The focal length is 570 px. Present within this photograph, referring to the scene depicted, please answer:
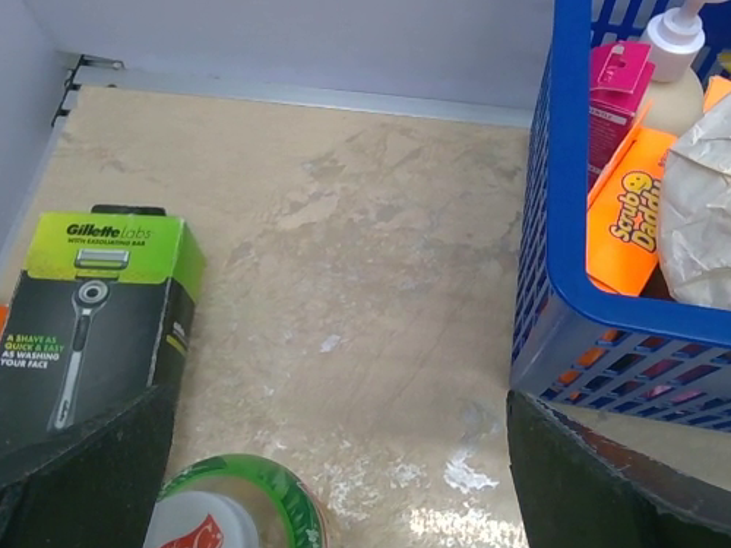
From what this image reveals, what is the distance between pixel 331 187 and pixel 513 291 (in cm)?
16.0

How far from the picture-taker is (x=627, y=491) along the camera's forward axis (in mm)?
80

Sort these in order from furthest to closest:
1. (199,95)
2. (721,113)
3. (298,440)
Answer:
1. (199,95)
2. (298,440)
3. (721,113)

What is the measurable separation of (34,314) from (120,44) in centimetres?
27.9

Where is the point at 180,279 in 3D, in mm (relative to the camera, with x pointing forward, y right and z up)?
(366, -119, -4)

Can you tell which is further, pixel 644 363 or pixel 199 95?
pixel 199 95

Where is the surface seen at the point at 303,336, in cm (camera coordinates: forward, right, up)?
(39.2, -4.3, -4.4)

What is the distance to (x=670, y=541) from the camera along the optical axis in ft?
0.22

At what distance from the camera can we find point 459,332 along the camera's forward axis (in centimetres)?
39.4

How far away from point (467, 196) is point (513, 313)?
10.2cm

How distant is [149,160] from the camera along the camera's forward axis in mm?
460

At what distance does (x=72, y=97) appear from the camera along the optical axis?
1.675 ft

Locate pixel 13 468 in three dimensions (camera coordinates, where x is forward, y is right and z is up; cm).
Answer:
(8.9, -5.6, -3.1)

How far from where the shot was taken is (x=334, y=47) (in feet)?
1.57

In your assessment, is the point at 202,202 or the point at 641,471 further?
the point at 202,202

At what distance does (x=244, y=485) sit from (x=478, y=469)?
22.1 cm

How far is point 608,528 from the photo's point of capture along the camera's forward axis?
84 millimetres

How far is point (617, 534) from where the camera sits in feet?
0.27

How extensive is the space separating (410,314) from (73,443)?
311 mm

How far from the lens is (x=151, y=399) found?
5.18 inches

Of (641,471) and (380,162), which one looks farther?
(380,162)

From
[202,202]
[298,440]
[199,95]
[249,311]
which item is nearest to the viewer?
[298,440]

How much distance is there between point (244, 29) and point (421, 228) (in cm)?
22.2
